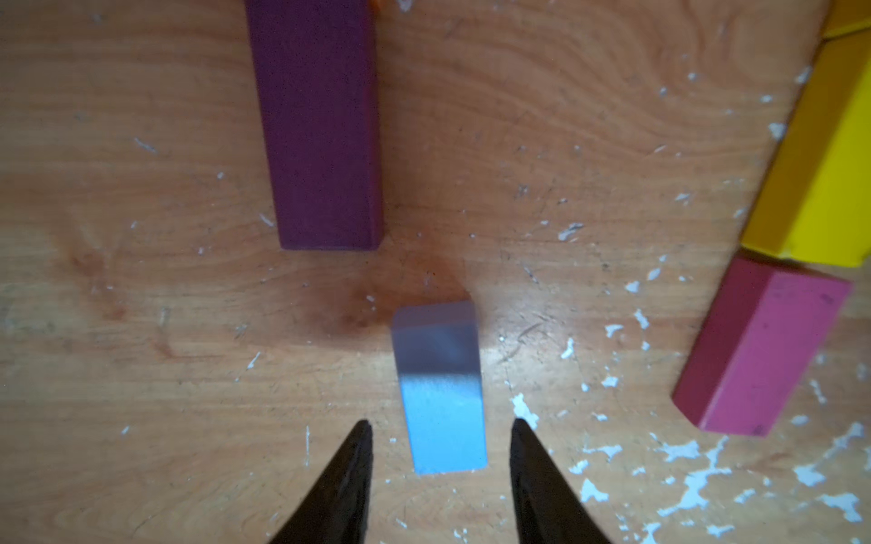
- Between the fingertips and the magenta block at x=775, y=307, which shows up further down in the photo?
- The fingertips are further down in the photo.
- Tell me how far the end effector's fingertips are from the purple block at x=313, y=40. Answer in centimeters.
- 10.8 cm, roughly.
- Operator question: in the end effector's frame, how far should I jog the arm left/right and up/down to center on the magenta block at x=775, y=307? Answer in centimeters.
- The gripper should go 11.1 cm right and 3.0 cm up.
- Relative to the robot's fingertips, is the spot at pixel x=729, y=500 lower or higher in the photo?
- In the photo, the spot at pixel x=729, y=500 appears lower than the robot's fingertips.
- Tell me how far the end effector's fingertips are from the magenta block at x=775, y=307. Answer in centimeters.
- 11.7 cm, roughly.
